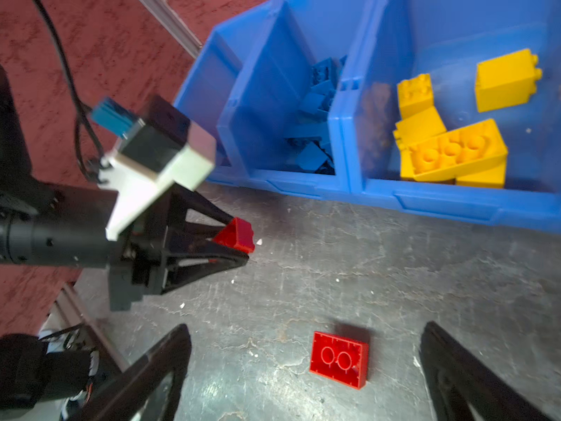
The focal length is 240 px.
Query: If someone blew on the yellow lego at x=508, y=75 from the side facing the middle of the photo, which way would it drift in the image, right or left?
Result: Right.
Query: In standard image coordinates, where y grows downward, which of the yellow lego at x=508, y=75 or the yellow brick at x=461, y=152 has the larger y value?
Result: The yellow brick.
